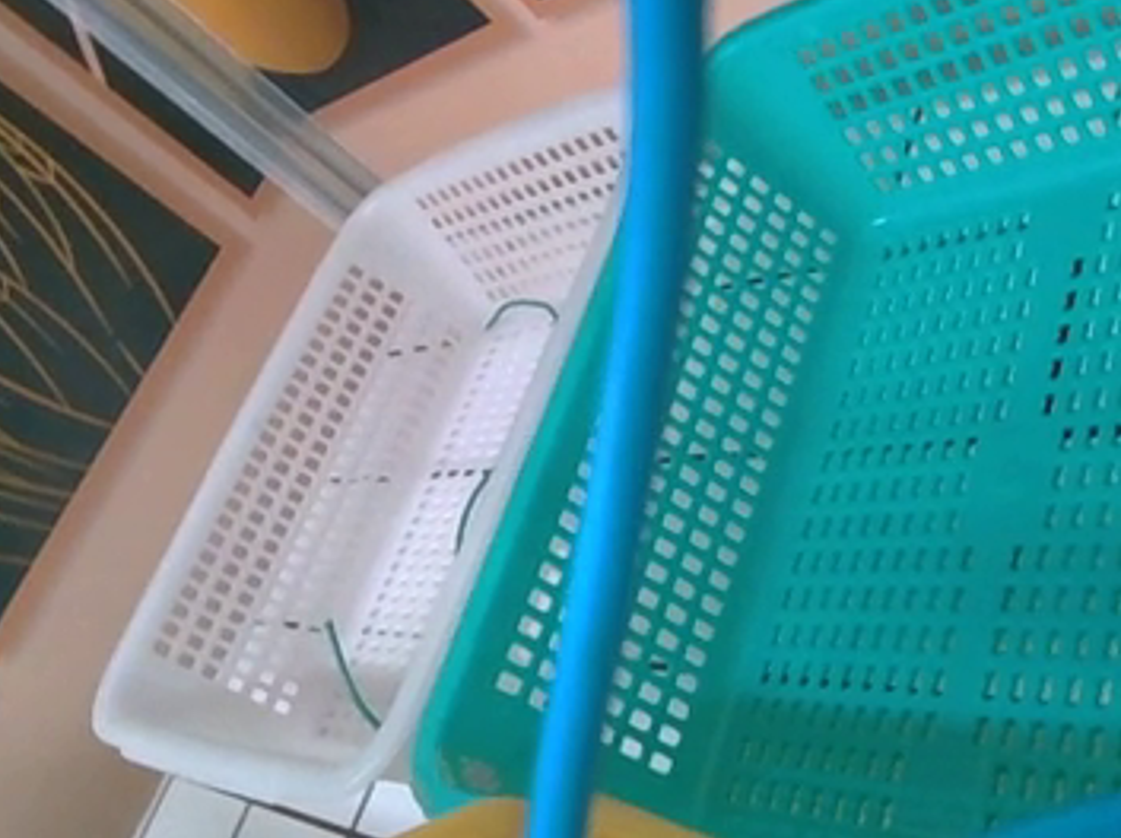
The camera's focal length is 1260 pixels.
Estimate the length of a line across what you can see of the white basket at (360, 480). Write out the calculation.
True span ≈ 35.2 cm
Edge pixels: (216, 786), (554, 111)
Span in the image = √((554 - 216)² + (786 - 111)²) = 755 px
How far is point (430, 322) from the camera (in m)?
0.767
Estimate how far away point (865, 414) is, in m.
0.499
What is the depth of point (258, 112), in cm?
89.3
